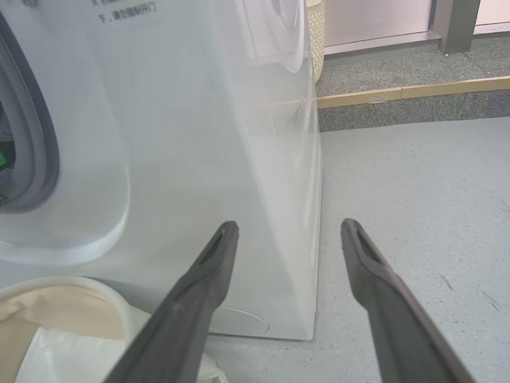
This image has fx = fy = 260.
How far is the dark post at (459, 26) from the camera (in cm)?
81.8
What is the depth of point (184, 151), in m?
0.153
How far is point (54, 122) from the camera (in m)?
0.174
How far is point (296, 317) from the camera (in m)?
0.309
